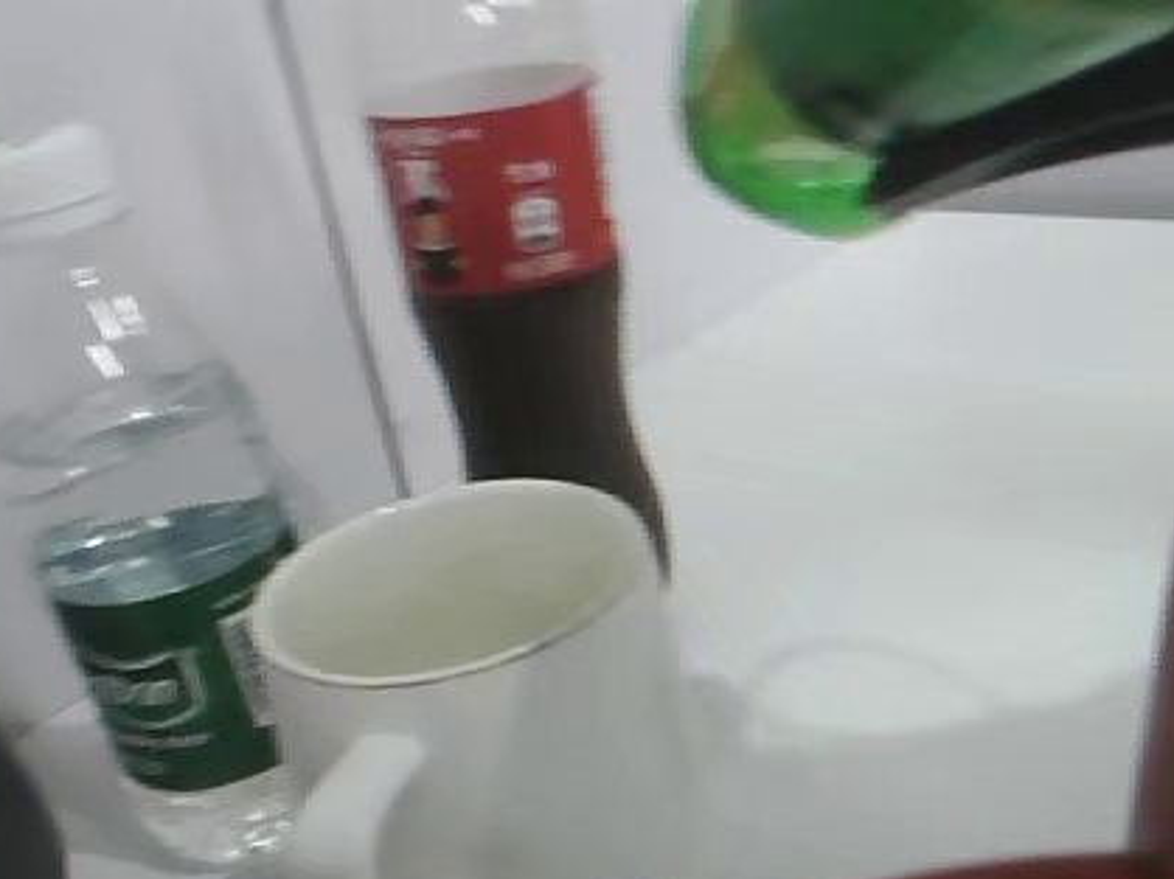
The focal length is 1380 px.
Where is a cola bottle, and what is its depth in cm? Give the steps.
Location: (476, 91)
Edge pixels: (413, 298), (618, 266)
Span in pixels = sqrt((618 - 413)^2 + (298 - 266)^2) = 207 px
Actual span: about 5.5 cm
Distance from the camera = focal length * actual span / span in pixels = 1380 * 5.5 / 207 = 36.7 cm
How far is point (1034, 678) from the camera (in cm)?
37.0
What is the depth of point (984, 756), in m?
0.34
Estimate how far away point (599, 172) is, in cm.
36.0
